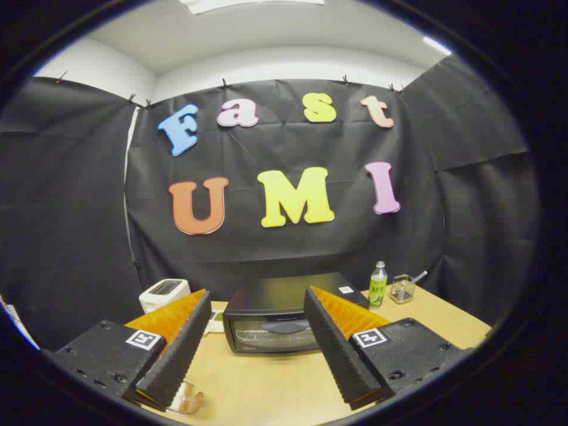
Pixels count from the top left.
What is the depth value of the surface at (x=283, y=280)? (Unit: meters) 0.571m
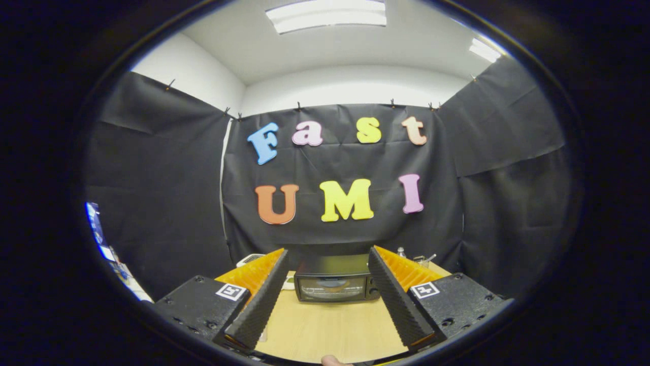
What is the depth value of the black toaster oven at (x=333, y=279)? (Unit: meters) 0.492m
